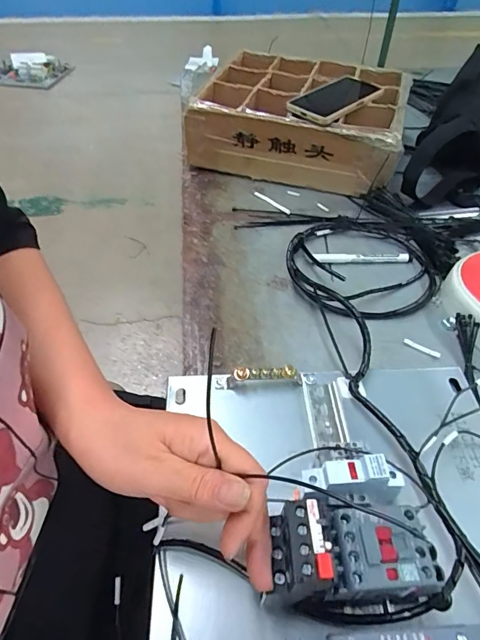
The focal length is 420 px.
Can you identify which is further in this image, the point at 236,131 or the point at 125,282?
the point at 125,282

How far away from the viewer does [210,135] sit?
65.9 centimetres

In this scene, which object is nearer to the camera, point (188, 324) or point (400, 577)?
point (400, 577)

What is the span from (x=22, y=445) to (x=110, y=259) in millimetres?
1329

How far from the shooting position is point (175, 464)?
24.4 cm

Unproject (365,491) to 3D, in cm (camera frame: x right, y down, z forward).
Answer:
(9.7, 13.2, 32.0)

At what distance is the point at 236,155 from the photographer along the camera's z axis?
668 mm

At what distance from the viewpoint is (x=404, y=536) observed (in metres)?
0.26

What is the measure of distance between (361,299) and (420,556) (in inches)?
12.08

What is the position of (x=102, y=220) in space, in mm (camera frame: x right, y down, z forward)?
(-531, -382, 1620)

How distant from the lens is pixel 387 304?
0.52 metres

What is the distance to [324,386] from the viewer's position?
42.8cm

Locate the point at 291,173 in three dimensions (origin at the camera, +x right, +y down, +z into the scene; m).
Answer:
(0.082, -0.233, 0.667)

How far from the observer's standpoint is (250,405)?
417 millimetres

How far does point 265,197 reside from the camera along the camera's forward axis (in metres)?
0.66

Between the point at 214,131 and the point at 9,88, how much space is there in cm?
222.3

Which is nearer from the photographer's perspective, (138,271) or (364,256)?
(364,256)

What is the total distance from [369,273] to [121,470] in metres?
0.42

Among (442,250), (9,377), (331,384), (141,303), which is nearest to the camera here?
(9,377)

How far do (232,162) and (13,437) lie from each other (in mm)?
569

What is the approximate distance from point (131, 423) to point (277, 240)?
403 mm

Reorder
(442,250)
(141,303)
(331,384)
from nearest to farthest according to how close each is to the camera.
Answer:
(331,384) < (442,250) < (141,303)

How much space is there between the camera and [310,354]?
1.525 feet
